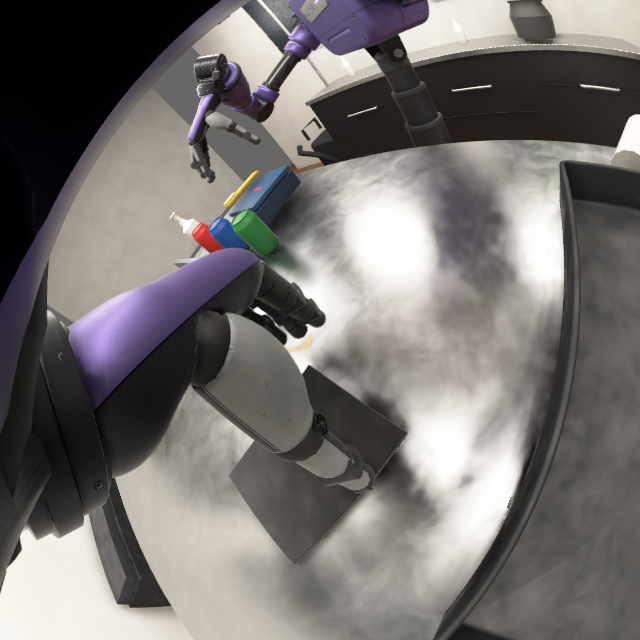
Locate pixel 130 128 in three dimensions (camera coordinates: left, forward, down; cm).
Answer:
(266.7, 258.6, -269.5)

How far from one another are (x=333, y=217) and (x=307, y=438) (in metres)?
0.47

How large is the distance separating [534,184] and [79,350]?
1.706ft

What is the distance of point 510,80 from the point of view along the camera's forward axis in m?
0.84

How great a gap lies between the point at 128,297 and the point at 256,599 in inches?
14.99

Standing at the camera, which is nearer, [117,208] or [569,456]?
[569,456]

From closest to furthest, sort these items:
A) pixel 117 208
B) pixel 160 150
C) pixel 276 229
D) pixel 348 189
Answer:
1. pixel 348 189
2. pixel 276 229
3. pixel 117 208
4. pixel 160 150

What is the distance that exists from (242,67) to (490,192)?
3.12m

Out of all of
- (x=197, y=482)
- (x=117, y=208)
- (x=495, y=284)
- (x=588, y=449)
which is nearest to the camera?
(x=588, y=449)

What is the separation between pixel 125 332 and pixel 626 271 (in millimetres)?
427

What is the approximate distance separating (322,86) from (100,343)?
9.553 ft

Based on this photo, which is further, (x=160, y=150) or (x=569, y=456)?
(x=160, y=150)

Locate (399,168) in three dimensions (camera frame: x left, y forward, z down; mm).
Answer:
(-165, 501, -315)

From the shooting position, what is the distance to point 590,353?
6.81 inches

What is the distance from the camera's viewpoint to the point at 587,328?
0.18m

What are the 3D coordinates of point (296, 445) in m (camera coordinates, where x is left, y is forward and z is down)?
(0.014, 0.149, 0.073)

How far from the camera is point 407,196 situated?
1.446 ft

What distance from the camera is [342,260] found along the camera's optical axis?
1.458ft

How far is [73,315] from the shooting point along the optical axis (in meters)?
2.63

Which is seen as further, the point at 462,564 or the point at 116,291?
the point at 116,291

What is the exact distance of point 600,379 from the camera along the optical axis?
0.16 m

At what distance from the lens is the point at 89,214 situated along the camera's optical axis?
2550mm

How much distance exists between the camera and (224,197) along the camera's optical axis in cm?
398.5
